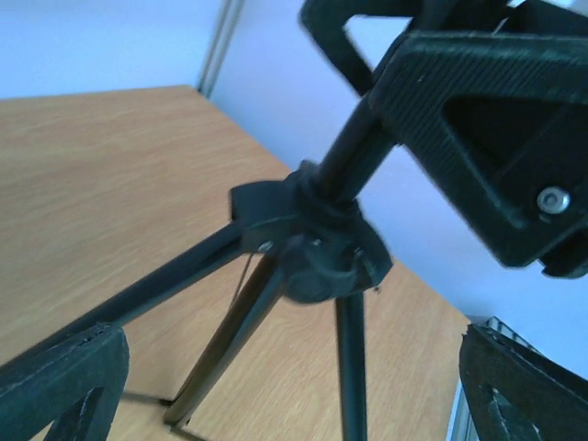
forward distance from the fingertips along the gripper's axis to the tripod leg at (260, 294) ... 6.5 cm
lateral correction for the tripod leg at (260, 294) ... left
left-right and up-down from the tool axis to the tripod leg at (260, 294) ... 1.6 cm to the left, then 3.4 cm down
